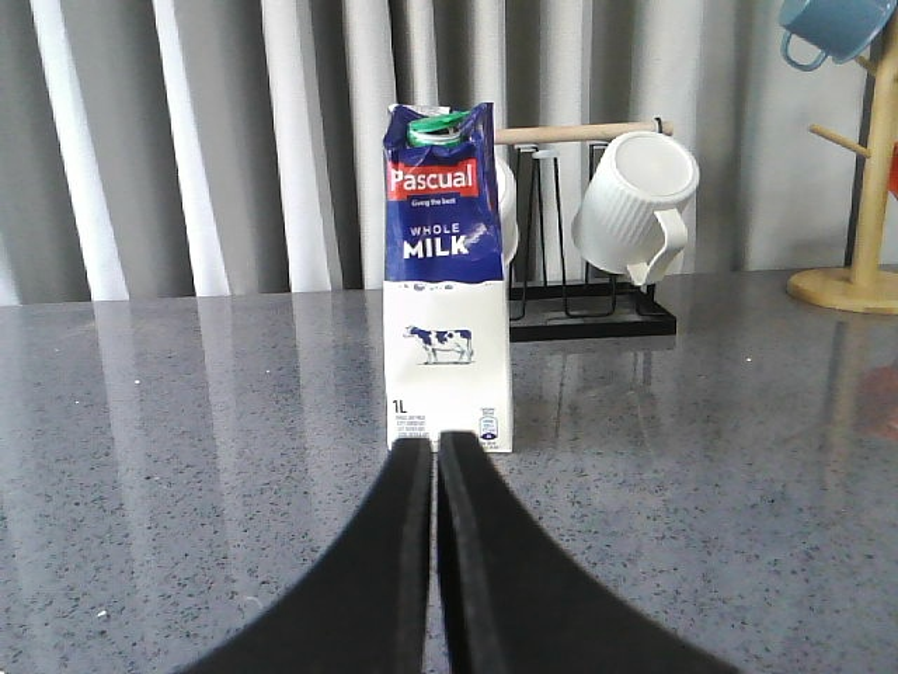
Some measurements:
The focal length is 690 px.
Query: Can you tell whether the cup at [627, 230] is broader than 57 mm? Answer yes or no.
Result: Yes.
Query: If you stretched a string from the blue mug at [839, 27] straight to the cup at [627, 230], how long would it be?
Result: About 267 mm.
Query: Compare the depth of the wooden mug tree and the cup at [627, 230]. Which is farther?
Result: The wooden mug tree.
